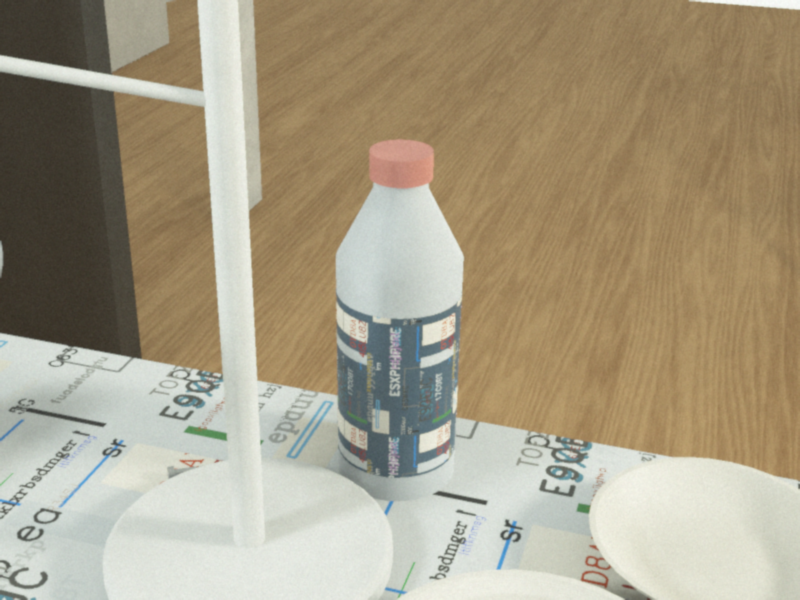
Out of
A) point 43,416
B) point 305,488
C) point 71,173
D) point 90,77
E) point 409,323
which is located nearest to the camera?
point 90,77

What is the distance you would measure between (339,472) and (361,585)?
0.105 m

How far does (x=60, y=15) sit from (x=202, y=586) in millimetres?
1180

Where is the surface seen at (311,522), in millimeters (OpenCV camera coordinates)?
(-43, 107, 536)

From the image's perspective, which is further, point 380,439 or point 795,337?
point 795,337

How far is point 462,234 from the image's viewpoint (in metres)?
2.354

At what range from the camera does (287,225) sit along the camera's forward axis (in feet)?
7.813

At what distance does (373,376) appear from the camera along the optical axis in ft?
1.779

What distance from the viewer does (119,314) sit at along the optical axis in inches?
67.00

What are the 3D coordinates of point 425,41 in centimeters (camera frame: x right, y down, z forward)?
(8.6, -87.4, 376.5)

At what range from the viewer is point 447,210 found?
246.8cm

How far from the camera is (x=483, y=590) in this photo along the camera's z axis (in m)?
0.488

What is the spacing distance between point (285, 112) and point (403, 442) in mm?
2593

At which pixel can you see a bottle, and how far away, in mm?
[398,332], 528 mm

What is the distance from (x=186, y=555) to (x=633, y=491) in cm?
22.3

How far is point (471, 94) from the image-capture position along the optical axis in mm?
3239

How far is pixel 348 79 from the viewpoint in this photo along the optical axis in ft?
11.002

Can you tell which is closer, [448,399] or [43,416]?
[448,399]
